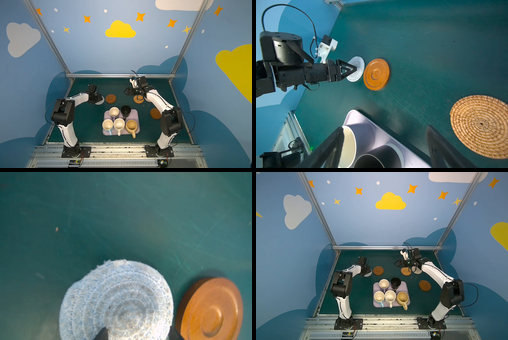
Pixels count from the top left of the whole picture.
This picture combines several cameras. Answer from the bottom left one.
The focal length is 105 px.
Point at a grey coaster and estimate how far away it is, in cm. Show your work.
Location: (116, 297)
Opposite edges: (60, 307), (173, 307)
Apparent size = 173 - 60 = 113 px
Physical size ≈ 10.5 cm
Distance = focal length × physical size / apparent size = 105 × 10.5 / 113 = 9.8 cm
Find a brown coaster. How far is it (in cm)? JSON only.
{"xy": [212, 315], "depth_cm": 13.6}
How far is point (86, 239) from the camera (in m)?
0.090
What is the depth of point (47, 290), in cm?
8.4
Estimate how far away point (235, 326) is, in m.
0.153
